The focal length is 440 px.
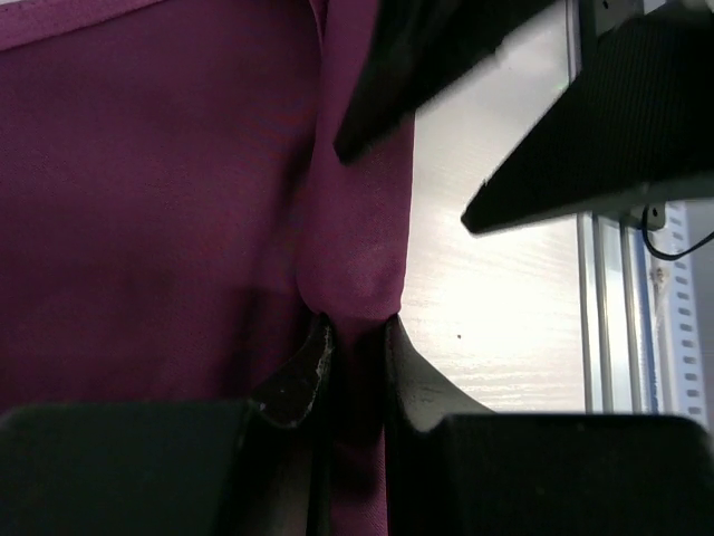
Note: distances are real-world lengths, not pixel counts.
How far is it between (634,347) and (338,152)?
23.4cm

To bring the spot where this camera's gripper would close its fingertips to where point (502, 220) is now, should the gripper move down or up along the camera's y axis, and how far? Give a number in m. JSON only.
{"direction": "up", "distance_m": 0.034}

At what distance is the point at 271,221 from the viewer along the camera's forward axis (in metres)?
0.152

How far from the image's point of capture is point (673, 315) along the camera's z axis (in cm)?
29.0

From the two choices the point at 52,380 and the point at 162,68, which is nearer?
the point at 52,380

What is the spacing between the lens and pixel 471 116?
21.5cm

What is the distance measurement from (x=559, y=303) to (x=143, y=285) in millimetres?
199

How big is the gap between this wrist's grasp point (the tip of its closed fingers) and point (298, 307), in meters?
0.022

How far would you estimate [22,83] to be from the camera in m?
0.117

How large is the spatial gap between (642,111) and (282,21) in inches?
4.88

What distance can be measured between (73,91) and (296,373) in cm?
10.4

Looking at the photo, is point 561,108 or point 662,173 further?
point 561,108

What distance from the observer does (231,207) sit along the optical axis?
145mm

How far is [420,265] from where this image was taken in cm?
18.4

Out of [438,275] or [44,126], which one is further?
[438,275]

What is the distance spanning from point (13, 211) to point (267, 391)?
0.086m

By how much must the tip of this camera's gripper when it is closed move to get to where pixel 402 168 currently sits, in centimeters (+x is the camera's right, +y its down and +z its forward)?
(1.5, -5.3, 0.0)

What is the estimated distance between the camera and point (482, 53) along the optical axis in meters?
0.083

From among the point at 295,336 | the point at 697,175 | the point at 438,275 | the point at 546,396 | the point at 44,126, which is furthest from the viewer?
the point at 546,396

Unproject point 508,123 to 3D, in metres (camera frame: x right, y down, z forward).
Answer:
(0.077, -0.078, 0.231)

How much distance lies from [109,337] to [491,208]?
123 mm

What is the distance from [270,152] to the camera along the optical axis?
0.154 metres

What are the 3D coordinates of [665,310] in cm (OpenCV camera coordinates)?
(20.0, 2.7, 28.6)

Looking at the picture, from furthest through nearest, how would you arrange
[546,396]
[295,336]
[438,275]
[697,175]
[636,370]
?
[636,370]
[546,396]
[438,275]
[295,336]
[697,175]

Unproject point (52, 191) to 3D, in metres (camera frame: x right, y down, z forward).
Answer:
(-0.084, -0.021, 0.117)

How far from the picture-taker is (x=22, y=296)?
11.2cm

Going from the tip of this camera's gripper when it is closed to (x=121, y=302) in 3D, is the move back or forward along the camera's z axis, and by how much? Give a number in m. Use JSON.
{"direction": "back", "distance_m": 0.026}
